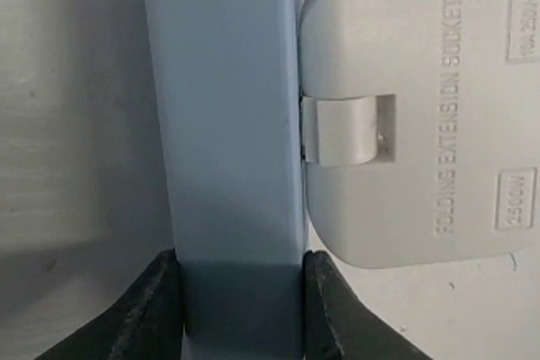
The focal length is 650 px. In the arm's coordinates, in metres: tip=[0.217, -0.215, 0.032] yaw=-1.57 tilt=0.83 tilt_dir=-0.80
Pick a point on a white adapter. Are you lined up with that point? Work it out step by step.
White adapter: at (443, 61)
Where the gripper would land if lowered straight down: (187, 223)
Gap right in the picture ≈ 0.017 m
Gap up in the picture ≈ 0.049 m
Picture right, in the arm's axes = (cos(yaw), sin(yaw)) = (cos(-1.57), sin(-1.57)) = (0.001, -1.000)
Picture up, in the arm's axes = (-sin(yaw), cos(yaw)) = (1.000, 0.001)
Move = gap right · picture right + gap up · picture up = 0.017 · (0.001, -1.000) + 0.049 · (1.000, 0.001) = (0.049, -0.017) m
New position = tip + move = (0.217, -0.215) + (0.049, -0.017) = (0.266, -0.232) m
Distance to move = √(0.049² + (-0.017)²) = 0.052 m
Lined up (within 0.02 m)? 0.052 ≥ 0.02, so no
